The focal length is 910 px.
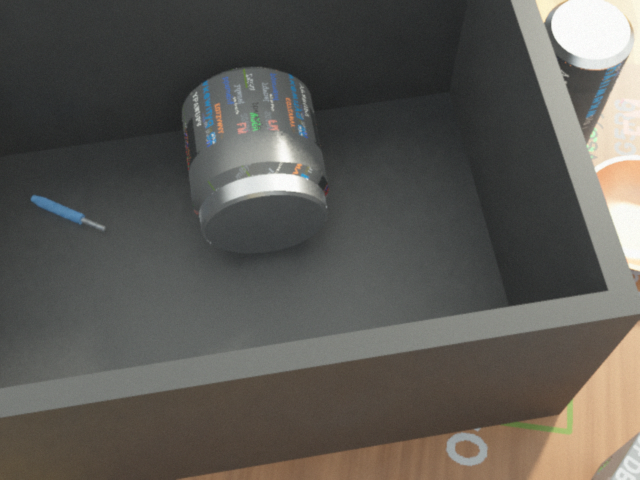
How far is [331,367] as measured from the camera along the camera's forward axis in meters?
0.41

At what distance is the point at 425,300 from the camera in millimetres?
595

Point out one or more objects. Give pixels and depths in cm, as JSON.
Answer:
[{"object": "jar", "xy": [254, 160], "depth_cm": 54.1}]

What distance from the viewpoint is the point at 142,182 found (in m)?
0.64

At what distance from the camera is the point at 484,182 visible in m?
0.61

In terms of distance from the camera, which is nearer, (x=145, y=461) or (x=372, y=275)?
(x=145, y=461)

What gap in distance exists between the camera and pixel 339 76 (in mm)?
629

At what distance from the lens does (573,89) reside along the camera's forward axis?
1.771ft

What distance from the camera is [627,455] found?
1.547 feet

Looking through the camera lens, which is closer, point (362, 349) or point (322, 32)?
point (362, 349)

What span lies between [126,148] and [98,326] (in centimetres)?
13.6

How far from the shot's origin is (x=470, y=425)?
54.9 cm

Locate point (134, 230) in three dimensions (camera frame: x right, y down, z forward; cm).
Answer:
(-12.7, -0.6, 61.9)

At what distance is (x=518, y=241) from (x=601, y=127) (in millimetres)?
160

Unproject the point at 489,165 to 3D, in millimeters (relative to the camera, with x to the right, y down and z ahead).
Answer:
(110, -48, 588)

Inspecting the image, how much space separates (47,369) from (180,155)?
17.5 centimetres

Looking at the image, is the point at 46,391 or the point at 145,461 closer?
the point at 46,391

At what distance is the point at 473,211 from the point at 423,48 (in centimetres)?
11.6
